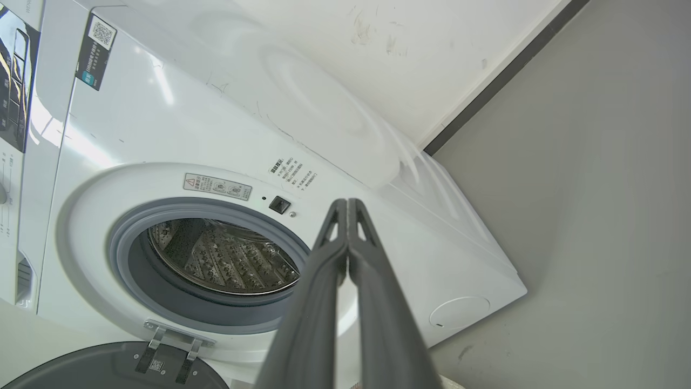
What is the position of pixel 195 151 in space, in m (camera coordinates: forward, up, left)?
(0.292, 0.044, 0.165)

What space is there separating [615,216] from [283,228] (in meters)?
0.564

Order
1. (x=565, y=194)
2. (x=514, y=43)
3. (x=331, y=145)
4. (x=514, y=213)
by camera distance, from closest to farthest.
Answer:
1. (x=331, y=145)
2. (x=565, y=194)
3. (x=514, y=213)
4. (x=514, y=43)

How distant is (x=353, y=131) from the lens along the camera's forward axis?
483 mm

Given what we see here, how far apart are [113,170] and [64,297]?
1.082 ft

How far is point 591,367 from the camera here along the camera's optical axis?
14.78 inches

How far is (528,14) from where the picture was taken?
0.747 m

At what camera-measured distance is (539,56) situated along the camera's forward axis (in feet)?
2.622

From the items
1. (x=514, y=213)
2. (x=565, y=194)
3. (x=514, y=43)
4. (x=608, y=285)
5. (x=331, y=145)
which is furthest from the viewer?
(x=514, y=43)

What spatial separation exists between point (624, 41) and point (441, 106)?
1.519 feet

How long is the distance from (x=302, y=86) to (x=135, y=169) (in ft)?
0.916

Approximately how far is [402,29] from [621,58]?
0.532 metres

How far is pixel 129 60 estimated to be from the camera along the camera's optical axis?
0.783 feet

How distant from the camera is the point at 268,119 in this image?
286mm

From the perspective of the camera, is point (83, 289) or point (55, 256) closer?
point (55, 256)

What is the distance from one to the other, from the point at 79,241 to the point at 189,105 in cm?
32.1

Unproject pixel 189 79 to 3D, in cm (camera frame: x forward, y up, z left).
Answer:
(25.0, 10.7, 14.9)

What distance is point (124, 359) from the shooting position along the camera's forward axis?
463mm

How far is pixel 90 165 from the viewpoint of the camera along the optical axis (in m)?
0.298

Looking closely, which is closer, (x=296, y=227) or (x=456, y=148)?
(x=296, y=227)

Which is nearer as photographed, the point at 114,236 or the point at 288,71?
the point at 114,236

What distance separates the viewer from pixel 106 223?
37.1cm

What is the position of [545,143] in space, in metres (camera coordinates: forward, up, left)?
(0.636, 0.115, -0.485)
